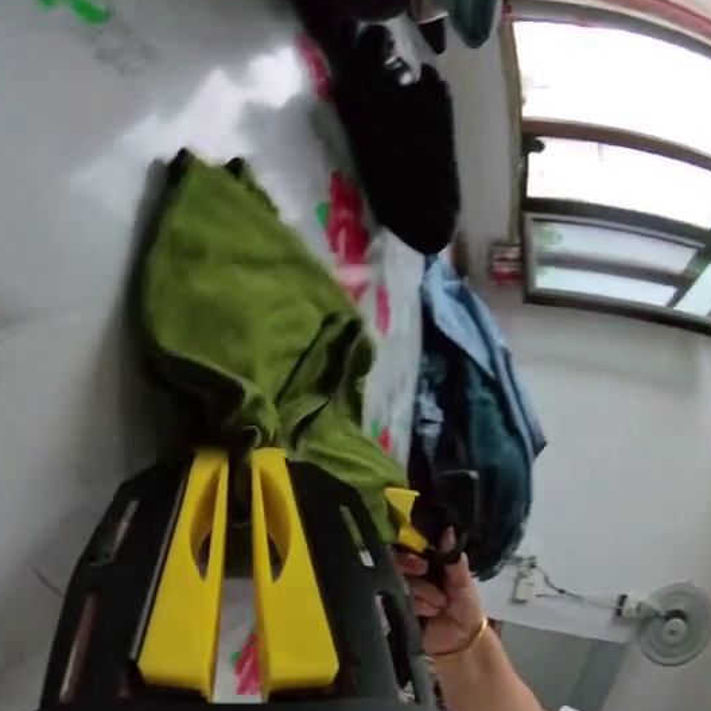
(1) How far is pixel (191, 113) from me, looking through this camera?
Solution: Approx. 16.6 cm
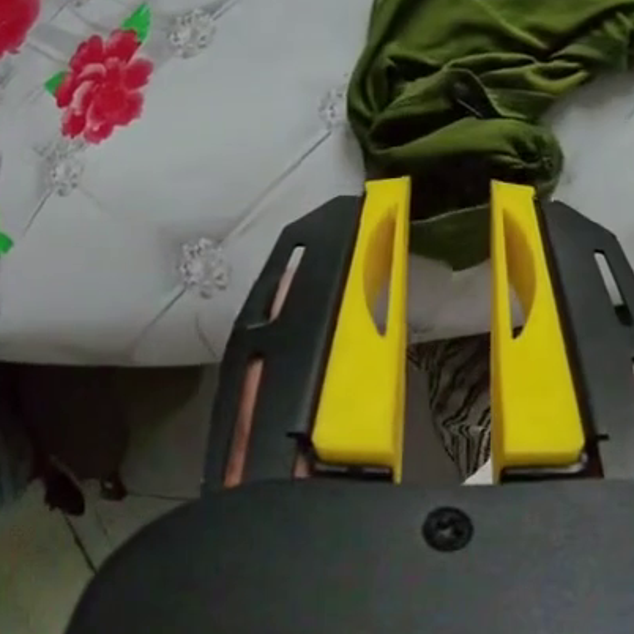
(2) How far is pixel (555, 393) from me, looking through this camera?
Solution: Approx. 6.8 cm
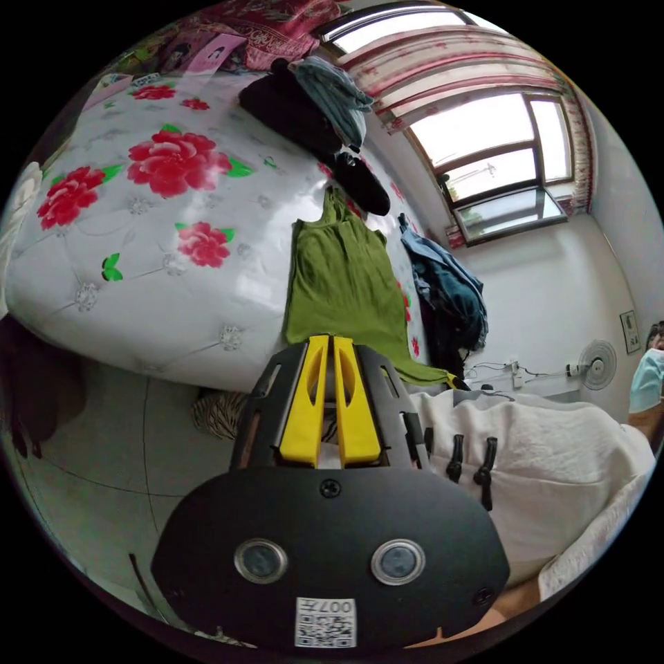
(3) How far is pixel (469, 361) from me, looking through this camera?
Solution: Approx. 175.8 cm
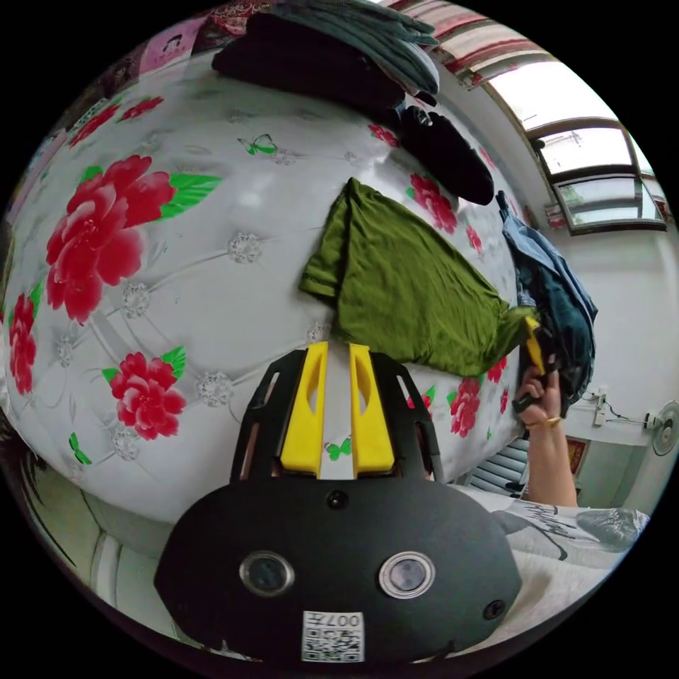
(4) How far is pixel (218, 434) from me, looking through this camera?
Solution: Approx. 15.1 cm
